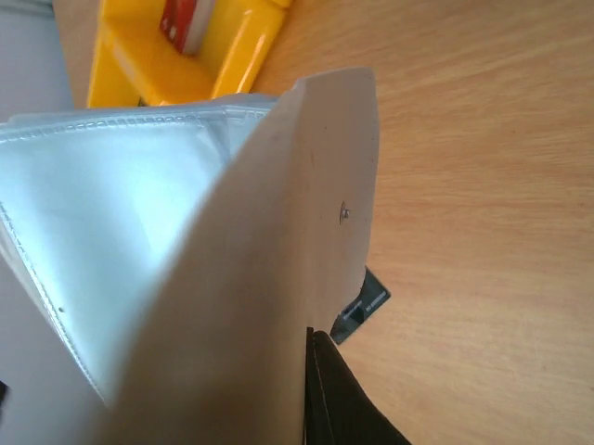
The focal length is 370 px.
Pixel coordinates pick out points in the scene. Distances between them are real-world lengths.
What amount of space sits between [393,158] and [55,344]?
0.762 metres

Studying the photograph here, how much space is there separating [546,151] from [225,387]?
0.734ft

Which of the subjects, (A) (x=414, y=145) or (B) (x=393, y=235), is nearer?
(A) (x=414, y=145)

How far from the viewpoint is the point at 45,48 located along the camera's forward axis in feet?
2.277

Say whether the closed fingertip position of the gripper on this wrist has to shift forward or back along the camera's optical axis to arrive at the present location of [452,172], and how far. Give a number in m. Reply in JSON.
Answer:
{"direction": "forward", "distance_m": 0.145}

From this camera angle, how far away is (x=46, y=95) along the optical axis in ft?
2.286

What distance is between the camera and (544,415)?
0.232 metres

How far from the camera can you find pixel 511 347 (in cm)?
23.7

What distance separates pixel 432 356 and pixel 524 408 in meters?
0.064

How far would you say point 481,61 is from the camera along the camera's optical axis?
0.216 meters

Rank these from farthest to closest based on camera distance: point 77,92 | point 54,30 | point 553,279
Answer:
point 54,30 > point 77,92 > point 553,279

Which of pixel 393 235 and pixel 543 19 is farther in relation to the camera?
pixel 393 235

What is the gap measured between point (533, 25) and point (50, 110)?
2.604ft

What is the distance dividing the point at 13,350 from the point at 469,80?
831 millimetres

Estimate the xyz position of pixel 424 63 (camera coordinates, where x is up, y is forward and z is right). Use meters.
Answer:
(0.103, 0.238, 0.086)

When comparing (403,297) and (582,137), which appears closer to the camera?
(582,137)

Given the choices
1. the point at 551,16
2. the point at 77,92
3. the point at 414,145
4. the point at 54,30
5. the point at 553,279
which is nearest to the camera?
the point at 551,16

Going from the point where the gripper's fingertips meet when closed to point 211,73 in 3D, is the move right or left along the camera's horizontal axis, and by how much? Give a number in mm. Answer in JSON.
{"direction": "left", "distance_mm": 88}

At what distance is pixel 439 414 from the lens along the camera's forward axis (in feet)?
0.929

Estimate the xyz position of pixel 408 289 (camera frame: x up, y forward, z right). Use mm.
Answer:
(-54, 280, 88)

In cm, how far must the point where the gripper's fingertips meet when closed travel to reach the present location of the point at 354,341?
25.0

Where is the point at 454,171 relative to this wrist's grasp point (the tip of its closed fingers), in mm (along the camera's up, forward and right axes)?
(65, 144, 105)

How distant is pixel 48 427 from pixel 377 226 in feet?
2.621

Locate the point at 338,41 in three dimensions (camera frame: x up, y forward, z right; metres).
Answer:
(0.137, 0.278, 0.034)

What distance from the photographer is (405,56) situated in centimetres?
24.6

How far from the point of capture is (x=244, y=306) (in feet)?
0.189

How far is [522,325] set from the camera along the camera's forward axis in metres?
0.230
